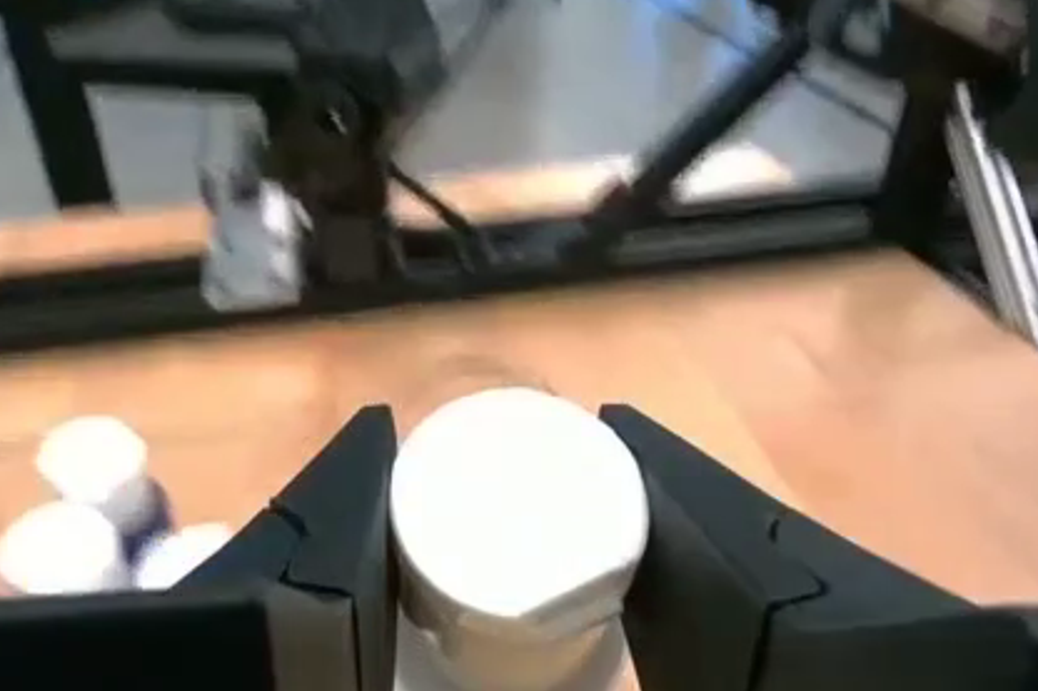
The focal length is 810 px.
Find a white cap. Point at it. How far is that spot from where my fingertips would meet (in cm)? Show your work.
Where the fingertips would meet: at (502, 438), depth: about 11.0 cm
White cap: at (517, 507), depth: about 8.1 cm
Forward = object depth - fingertip depth = 8.1 - 11.0 = -2.9 cm
Right of the fingertips: about -0.1 cm
Down from the fingertips: about 0.2 cm
Distance = sqrt(forward^2 + right^2 + down^2) = sqrt((-2.9)^2 + (-0.1)^2 + 0.2^2) = 2.9 cm
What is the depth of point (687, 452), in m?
0.09
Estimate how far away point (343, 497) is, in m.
0.08
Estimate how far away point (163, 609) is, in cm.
3.6
